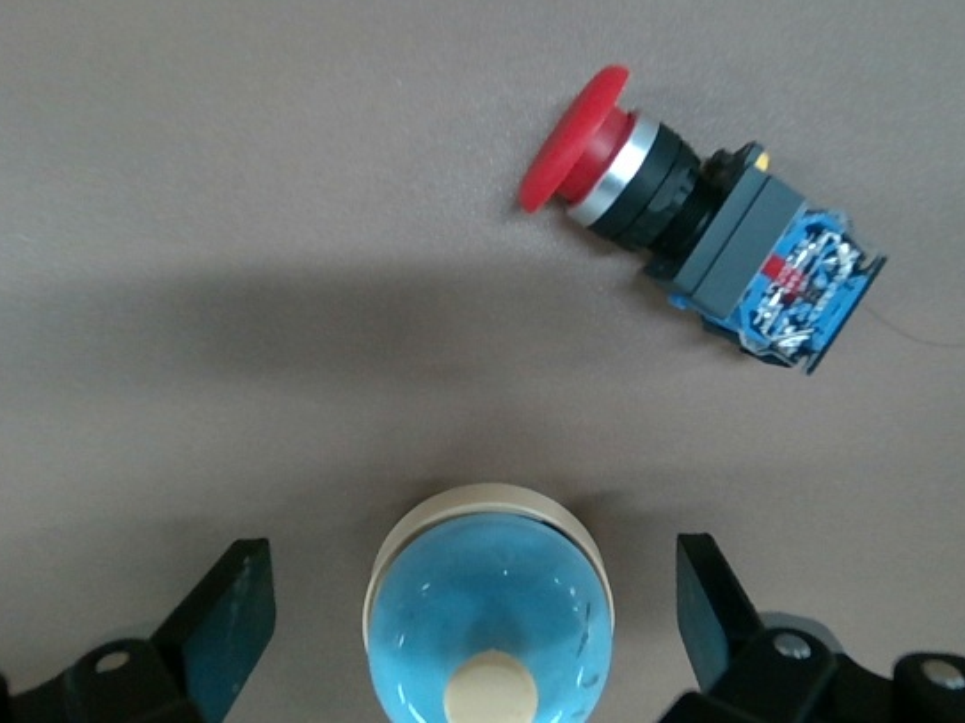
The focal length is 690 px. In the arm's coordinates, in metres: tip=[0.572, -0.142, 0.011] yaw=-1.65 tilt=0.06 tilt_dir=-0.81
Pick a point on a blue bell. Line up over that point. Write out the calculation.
Blue bell: at (489, 626)
Spot straight below the gripper: (473, 549)
Gap right in the picture ~ 0.004 m
Gap up in the picture ~ -0.012 m
Picture right, in the arm's axes = (cos(yaw), sin(yaw)) = (cos(-1.65), sin(-1.65)) = (-0.079, -0.997)
Picture up, in the arm's axes = (-sin(yaw), cos(yaw)) = (0.997, -0.079)
Move = gap right * picture right + gap up * picture up = 0.004 * (-0.079, -0.997) + (-0.012) * (0.997, -0.079) = (-0.012, -0.003) m
Target = tip + move = (0.572, -0.142) + (-0.012, -0.003) = (0.560, -0.145) m
Distance to move = sqrt((-0.012)**2 + (-0.003)**2) = 0.012 m
Lined up to begin with (within 0.02 m)? 0.012 < 0.02, so yes
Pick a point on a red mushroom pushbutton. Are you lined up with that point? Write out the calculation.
Red mushroom pushbutton: at (693, 217)
Spot straight below the gripper: (473, 549)
Gap right in the picture ~ 0.050 m
Gap up in the picture ~ 0.077 m
Picture right, in the arm's axes = (cos(yaw), sin(yaw)) = (cos(-1.65), sin(-1.65)) = (-0.079, -0.997)
Picture up, in the arm's axes = (-sin(yaw), cos(yaw)) = (0.997, -0.079)
Move = gap right * picture right + gap up * picture up = 0.050 * (-0.079, -0.997) + 0.077 * (0.997, -0.079) = (0.073, -0.056) m
Target = tip + move = (0.572, -0.142) + (0.073, -0.056) = (0.645, -0.198) m
Distance to move = sqrt(0.073**2 + (-0.056)**2) = 0.092 m
Lined up (within 0.02 m)? 0.092 >= 0.02, so no
